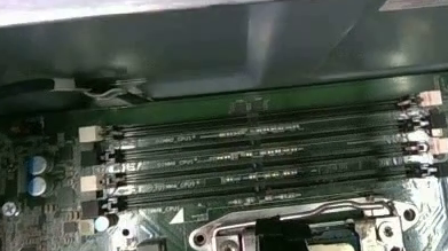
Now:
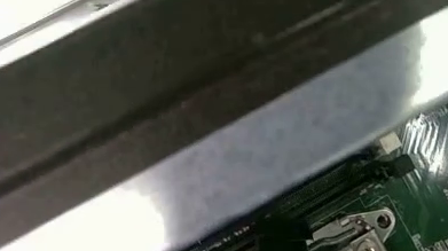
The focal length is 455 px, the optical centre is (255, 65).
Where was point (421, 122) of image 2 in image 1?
out of view
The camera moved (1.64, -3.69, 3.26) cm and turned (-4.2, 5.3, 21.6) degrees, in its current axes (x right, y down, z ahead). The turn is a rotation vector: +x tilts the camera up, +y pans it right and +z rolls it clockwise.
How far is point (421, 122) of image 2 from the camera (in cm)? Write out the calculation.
Same point in image 1: out of view, so can't triangulate
Depth ≈ 19.0 cm
